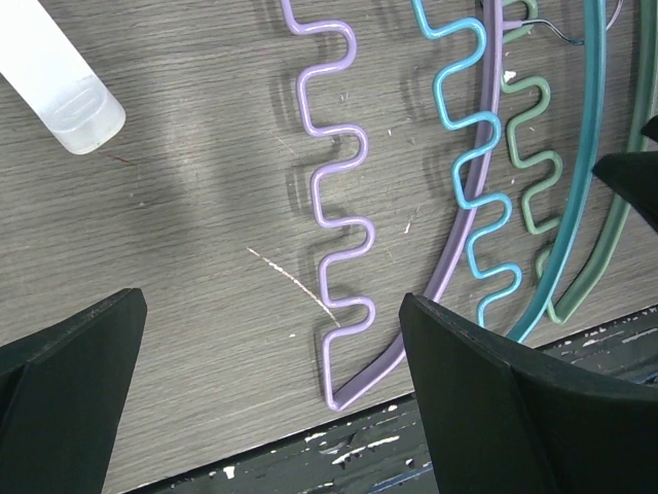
How much do the fingers need to go left or right to get in line with the lavender wavy bar at (339, 398)?
Right by 4.1 centimetres
